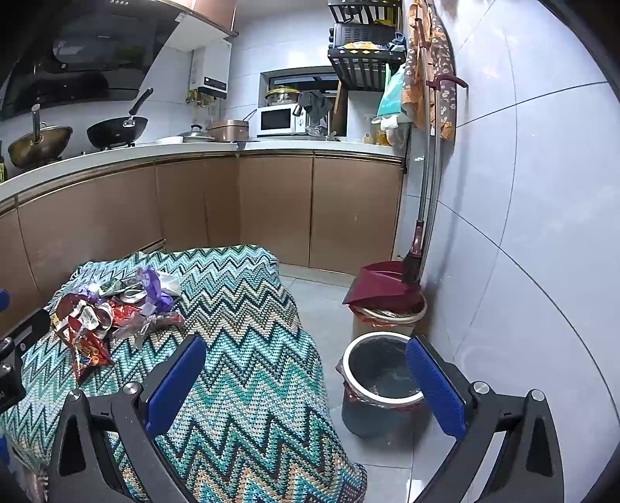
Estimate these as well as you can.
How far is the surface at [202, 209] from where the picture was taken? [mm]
1056

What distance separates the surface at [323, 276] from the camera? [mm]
1401

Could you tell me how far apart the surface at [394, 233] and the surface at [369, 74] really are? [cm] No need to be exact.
98

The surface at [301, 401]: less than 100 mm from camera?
nope

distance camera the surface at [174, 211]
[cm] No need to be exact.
88

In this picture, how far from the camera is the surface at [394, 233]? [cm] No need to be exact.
118

